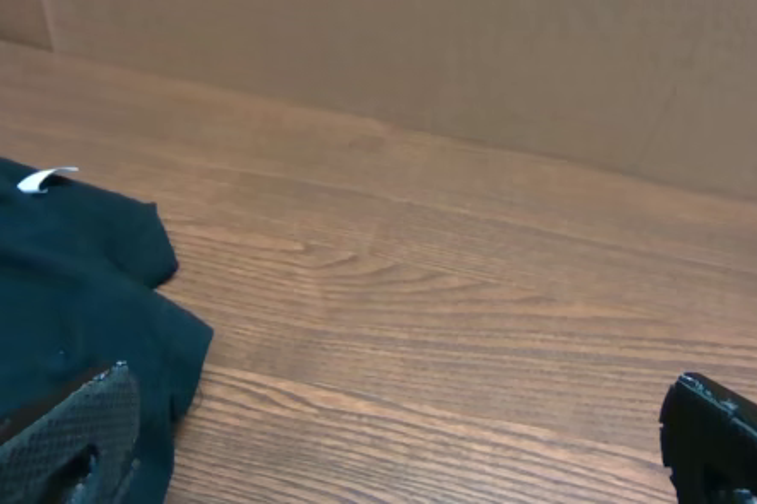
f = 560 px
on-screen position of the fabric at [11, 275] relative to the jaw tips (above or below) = Above
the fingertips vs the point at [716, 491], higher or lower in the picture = Higher
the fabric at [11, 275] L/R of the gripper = Left
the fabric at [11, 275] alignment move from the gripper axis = 18.5cm to the left / 7.5cm down
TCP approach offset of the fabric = 14.5cm
